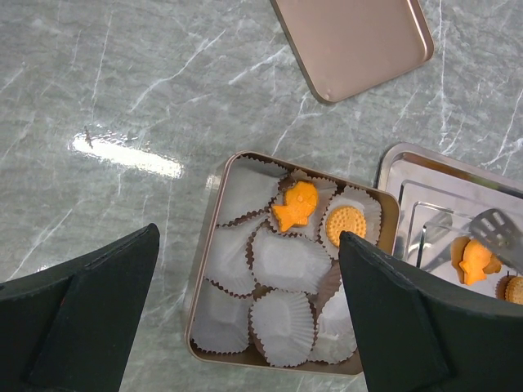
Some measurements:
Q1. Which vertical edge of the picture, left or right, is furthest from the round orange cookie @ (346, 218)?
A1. left

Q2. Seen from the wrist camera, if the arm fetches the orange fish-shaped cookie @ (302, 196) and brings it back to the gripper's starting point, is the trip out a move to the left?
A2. no

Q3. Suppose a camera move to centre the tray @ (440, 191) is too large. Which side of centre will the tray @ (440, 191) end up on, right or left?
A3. left

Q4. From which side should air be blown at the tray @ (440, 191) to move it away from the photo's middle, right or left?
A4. left

